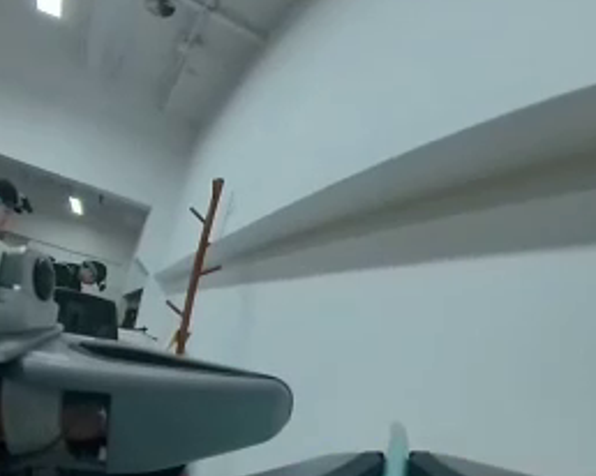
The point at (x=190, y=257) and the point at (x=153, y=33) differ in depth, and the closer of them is the point at (x=190, y=257).
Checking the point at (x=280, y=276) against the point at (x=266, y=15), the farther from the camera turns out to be the point at (x=266, y=15).
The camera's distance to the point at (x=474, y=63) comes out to 0.52 meters.
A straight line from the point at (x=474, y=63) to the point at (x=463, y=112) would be 0.10 meters long.
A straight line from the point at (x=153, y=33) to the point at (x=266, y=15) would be 1.13 meters long.
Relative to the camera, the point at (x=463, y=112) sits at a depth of 0.51 meters.
